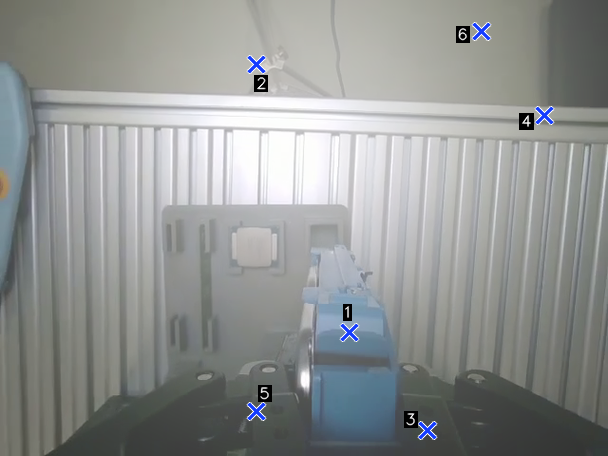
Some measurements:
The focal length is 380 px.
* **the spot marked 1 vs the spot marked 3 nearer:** The spot marked 3
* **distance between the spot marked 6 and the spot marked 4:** 0.928 metres
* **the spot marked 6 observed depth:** 1.139 metres
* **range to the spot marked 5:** 0.088 metres
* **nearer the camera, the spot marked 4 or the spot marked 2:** The spot marked 4
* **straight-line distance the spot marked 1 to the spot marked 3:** 0.032 metres
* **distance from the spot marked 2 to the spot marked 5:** 1.189 metres
